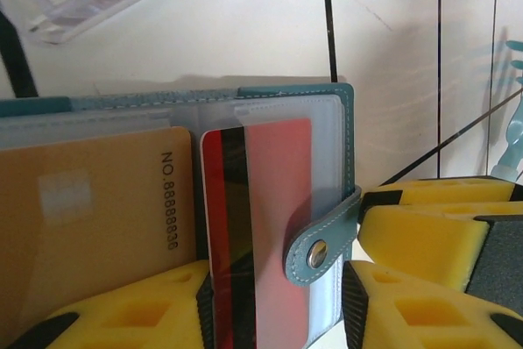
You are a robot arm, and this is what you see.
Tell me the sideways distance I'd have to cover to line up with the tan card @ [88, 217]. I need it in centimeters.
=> 4.0cm to the left
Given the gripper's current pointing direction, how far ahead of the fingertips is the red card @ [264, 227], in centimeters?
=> 1.2cm
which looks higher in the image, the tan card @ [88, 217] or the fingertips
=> the tan card @ [88, 217]
